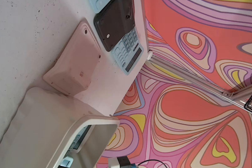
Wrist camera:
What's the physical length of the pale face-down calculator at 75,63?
14.7 cm.
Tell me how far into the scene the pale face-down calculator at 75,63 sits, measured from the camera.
30.0 cm.
